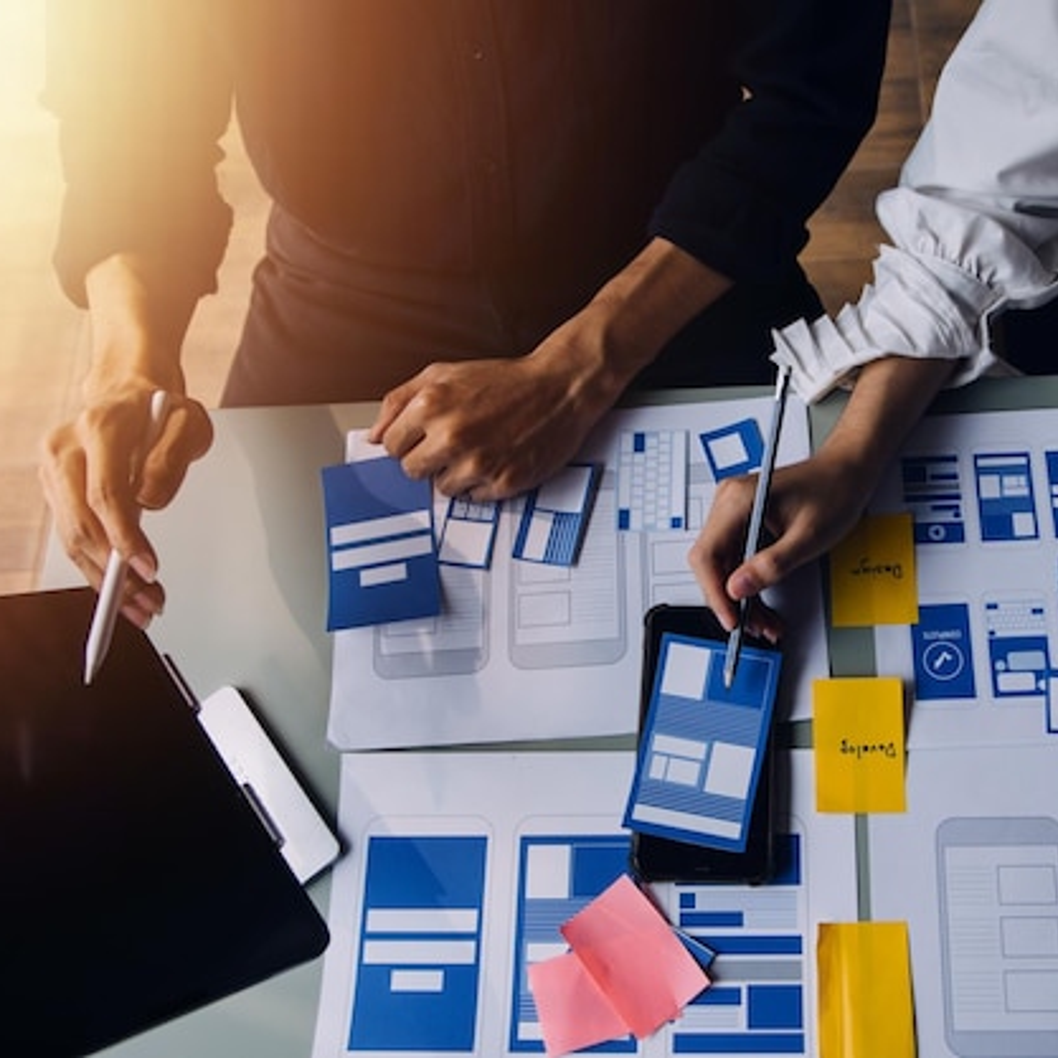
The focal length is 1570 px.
[request] Camera distance of the white pen @ 757,518, in centimeters?
[reply] Its depth is about 83.5 centimetres.
[request] In three-dimensional space, how far apart are the white pen @ 757,518 and the smartphone @ 762,810, in centimeters?
[reply] Just about 15.3 centimetres.
[request] Looking at this photo, what's the depth of the smartphone @ 762,810, in centimeters?
[reply] It's 81.6 centimetres away.
[request] Pixel 480,747 is how far from the camera, in centimeters?
[reply] Close to 85.0 centimetres.
